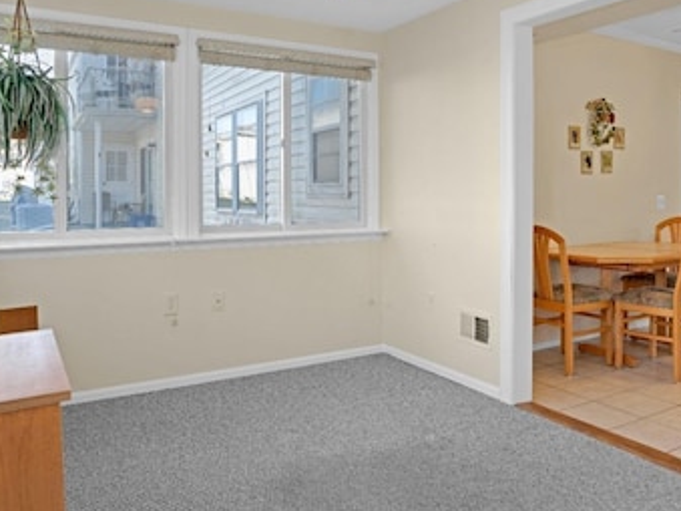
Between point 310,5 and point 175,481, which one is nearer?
point 175,481

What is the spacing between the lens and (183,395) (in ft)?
13.1

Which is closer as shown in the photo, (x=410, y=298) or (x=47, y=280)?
(x=47, y=280)

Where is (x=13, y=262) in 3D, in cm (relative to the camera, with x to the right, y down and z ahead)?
(-175, 2, 373)

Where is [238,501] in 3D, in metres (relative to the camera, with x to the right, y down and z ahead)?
(-0.38, 0.94, 2.64)

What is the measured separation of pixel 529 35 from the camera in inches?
136

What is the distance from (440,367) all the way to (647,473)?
5.47 feet

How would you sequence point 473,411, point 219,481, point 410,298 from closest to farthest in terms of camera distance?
point 219,481, point 473,411, point 410,298

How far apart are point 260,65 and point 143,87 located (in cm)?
73

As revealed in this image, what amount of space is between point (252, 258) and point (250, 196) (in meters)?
0.46

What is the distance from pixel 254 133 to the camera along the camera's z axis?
178 inches

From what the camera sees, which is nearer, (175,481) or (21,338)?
(21,338)

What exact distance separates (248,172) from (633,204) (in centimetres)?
316

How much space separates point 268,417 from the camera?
3558 mm

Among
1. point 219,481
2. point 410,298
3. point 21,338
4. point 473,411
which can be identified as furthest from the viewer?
point 410,298

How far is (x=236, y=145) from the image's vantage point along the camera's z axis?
4.46 meters

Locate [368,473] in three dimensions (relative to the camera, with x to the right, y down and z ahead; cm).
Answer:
(13, 91, 283)

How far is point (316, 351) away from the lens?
461 centimetres

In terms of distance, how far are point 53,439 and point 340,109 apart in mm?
3711

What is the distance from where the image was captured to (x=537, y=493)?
2595 millimetres

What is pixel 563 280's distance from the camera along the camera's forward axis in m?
4.11

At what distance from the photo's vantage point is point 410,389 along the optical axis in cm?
397

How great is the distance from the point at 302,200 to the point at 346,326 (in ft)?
3.13
